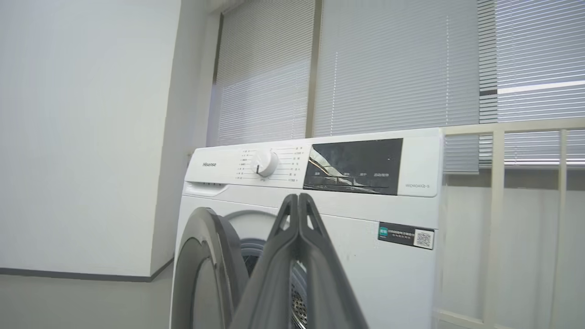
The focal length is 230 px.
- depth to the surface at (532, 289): 0.74 metres
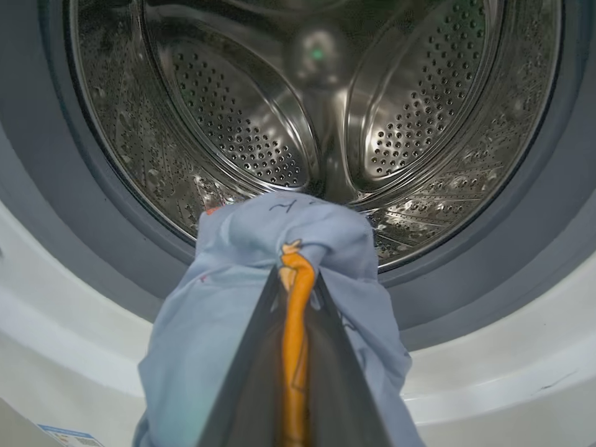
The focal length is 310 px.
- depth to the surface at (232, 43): 0.39 metres
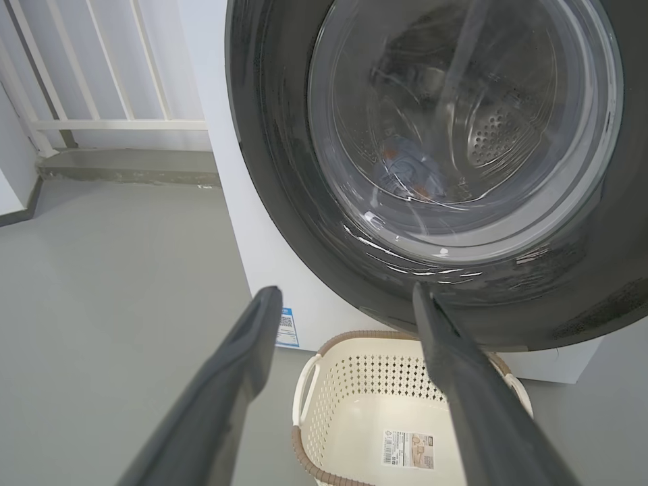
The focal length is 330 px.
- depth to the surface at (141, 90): 1.16 metres
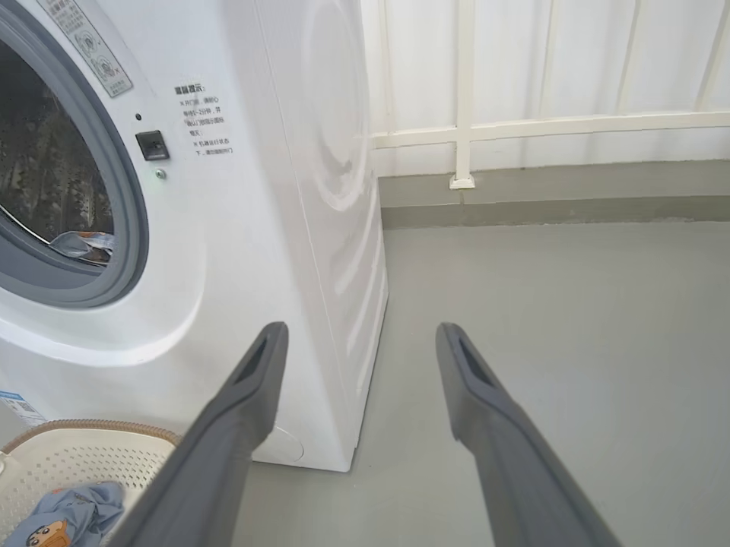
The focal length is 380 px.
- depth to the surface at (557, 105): 0.94 metres
